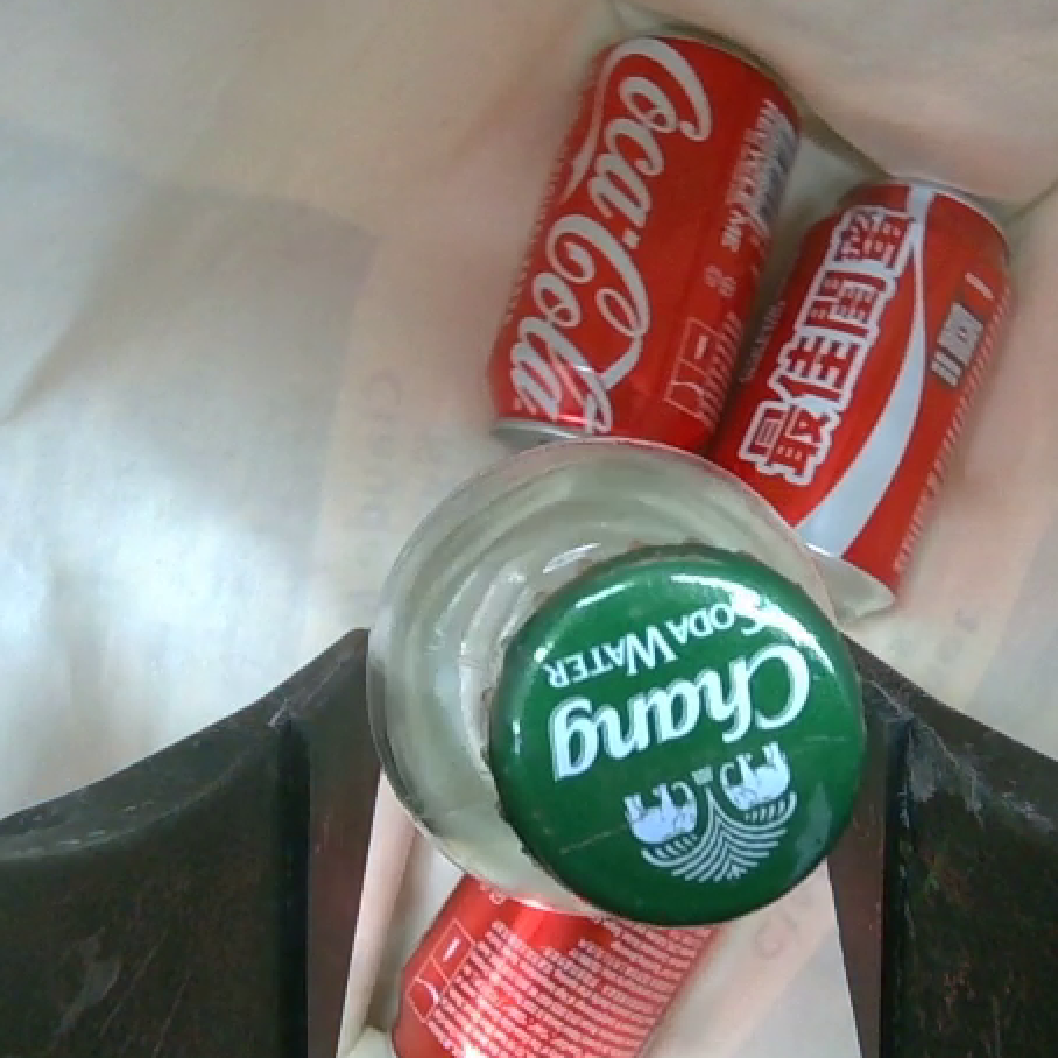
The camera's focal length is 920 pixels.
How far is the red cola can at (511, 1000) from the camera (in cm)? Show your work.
True size ≈ 6.3 cm
Opposite edges: (404, 978), (653, 1031)
Apparent size = √((653 − 404)² + (1031 − 978)²) = 255 px
Depth = focal length × true size / apparent size = 920 × 6.3 / 255 = 22.7 cm
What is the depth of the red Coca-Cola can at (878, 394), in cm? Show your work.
True size ≈ 6.1 cm
Opposite edges: (756, 345), (962, 428)
Apparent size = √((962 − 756)² + (428 − 345)²) = 222 px
Depth = focal length × true size / apparent size = 920 × 6.1 / 222 = 25.3 cm
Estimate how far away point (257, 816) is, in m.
0.086
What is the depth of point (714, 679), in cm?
9.8
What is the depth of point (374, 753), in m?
0.126
